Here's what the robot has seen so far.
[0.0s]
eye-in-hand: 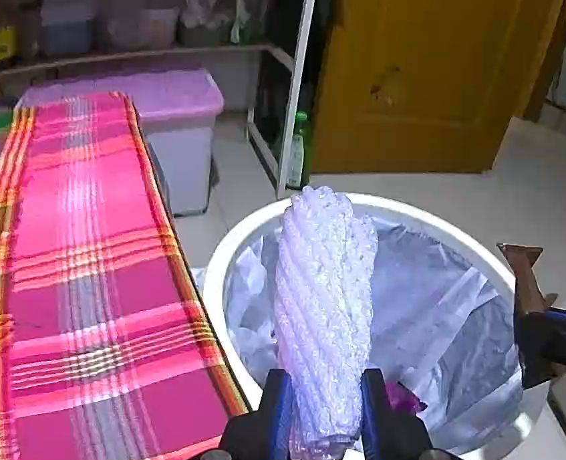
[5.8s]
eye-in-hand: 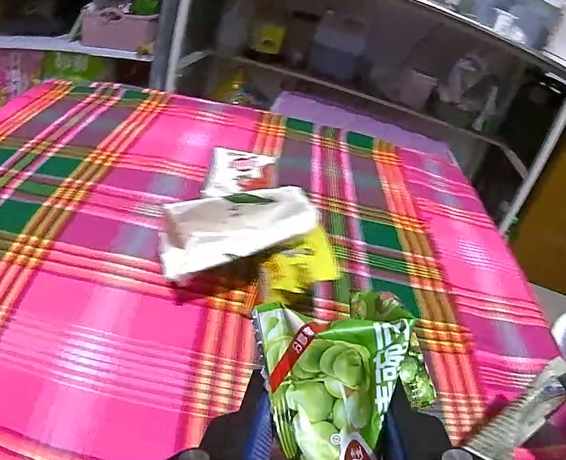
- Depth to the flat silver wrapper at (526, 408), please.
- 18.8 centimeters
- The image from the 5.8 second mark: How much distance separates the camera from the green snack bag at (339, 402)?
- 9.7 centimeters
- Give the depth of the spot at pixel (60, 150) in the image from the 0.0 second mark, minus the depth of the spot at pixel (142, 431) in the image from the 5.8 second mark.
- 15.9 centimeters
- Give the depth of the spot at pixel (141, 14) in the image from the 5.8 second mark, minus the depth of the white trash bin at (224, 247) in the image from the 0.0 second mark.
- 63.4 centimeters
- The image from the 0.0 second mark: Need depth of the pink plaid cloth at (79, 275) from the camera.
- 21.4 centimeters
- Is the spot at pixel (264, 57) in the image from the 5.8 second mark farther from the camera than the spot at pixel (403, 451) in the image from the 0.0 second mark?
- Yes
